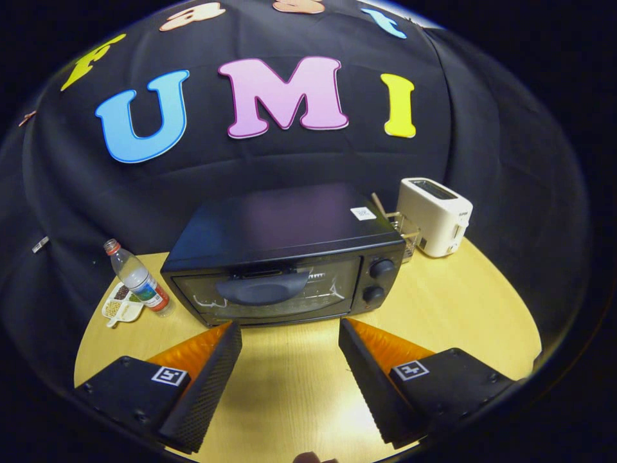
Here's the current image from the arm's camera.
Measured point to point, the wooden table @ <450, 321> and the black toaster oven @ <283, 254> are 0.35 metres apart.
The surface at <187, 301> sits 0.24 metres from the camera.
In this image, the depth of the dark handle @ <264, 288> is roughly 0.22 metres.
The distance between the lens and the white pop-up toaster @ <436, 215> is 0.41 metres.
The small white dish @ <121, 308> appears at a camera distance of 0.32 metres.
Along the optical axis, the wooden table @ <450, 321> lies beyond the black toaster oven @ <283, 254> by 0.07 metres.
Going straight from the white pop-up toaster @ <436, 215> to the dark handle @ <264, 288> covers 0.41 metres.
Relative to the camera, the surface at <217, 125> is deeper than the surface at <270, 231> by 0.24 metres.
